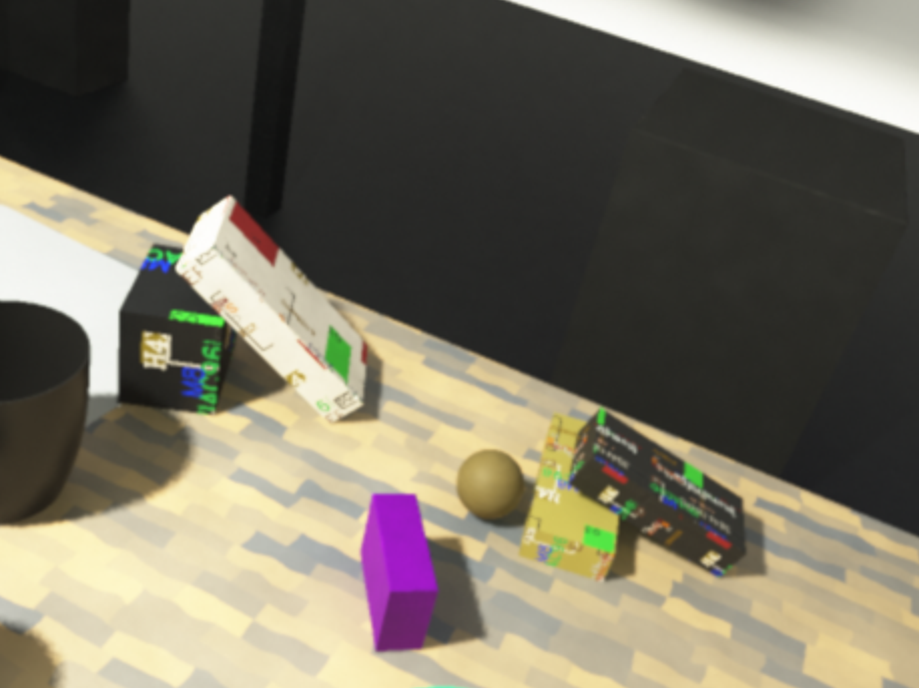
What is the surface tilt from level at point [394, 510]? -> 0°
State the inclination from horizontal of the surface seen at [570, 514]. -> 0°
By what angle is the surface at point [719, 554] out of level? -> 90°
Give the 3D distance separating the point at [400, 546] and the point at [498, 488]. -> 93 millimetres
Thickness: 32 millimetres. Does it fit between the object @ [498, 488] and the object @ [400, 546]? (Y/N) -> Y
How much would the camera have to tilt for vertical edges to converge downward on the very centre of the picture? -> 56°
